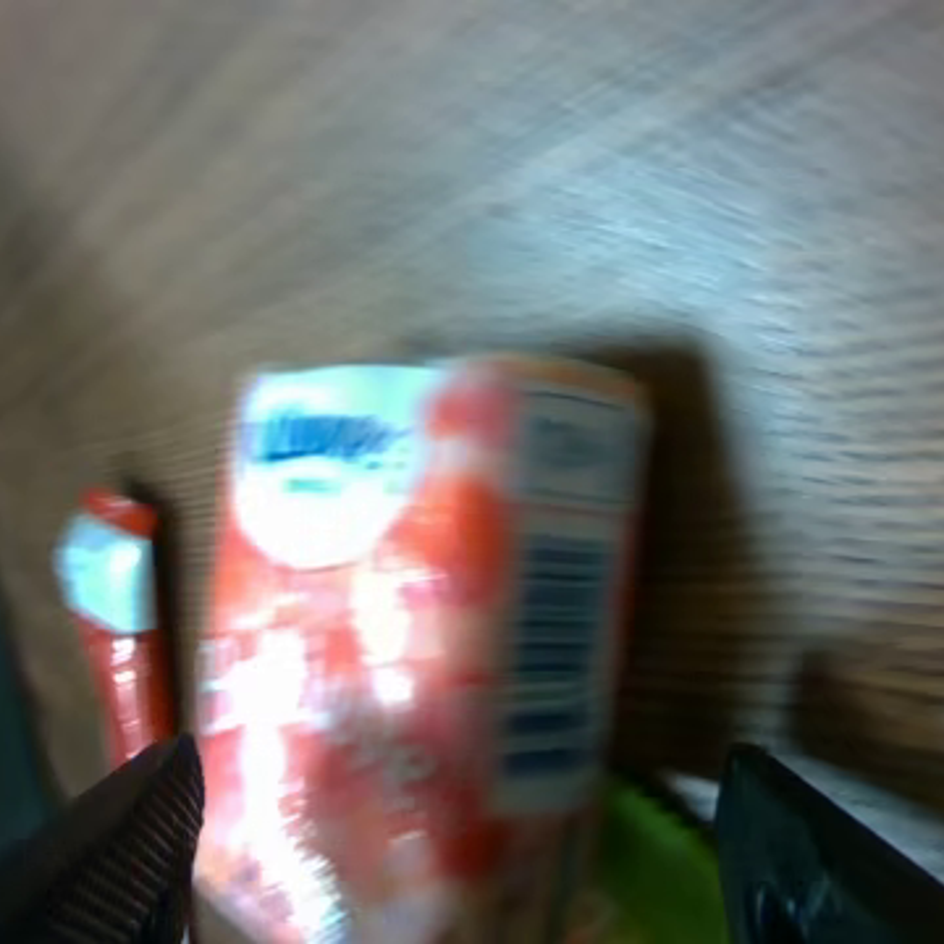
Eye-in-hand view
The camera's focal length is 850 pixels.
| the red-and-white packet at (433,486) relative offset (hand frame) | left 2 millimeters / up 32 millimeters / forward 9 millimeters |
